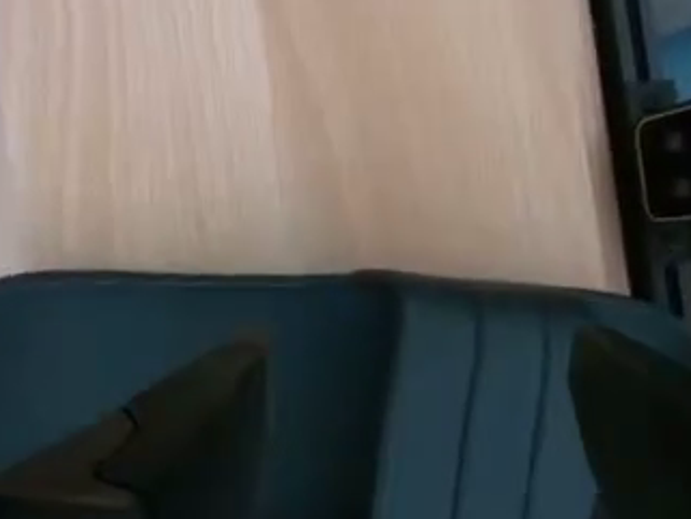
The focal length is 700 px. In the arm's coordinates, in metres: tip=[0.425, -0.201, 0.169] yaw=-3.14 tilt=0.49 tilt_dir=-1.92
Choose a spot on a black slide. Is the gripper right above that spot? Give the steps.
Black slide: pixel (360, 410)
Where the gripper would land: (327, 335)
Offset right in the picture ≈ 0.009 m
Offset up in the picture ≈ -0.020 m
Picture right, in the arm's axes = (cos(yaw), sin(yaw)) = (cos(-3.14), sin(-3.14)) = (-1.000, -0.002)
Picture up, in the arm's axes = (-sin(yaw), cos(yaw)) = (0.002, -1.000)
Move = offset right × picture right + offset up × picture up = 0.009 × (-1.000, -0.002) + (-0.020) × (0.002, -1.000) = (-0.009, 0.020) m
Target = tip + move = (0.425, -0.201) + (-0.009, 0.020) = (0.416, -0.181) m
Length of the move = √((-0.009)² + 0.020²) = 0.022 m
Lined up (within 0.02 m)? 0.022 ≥ 0.02, so no
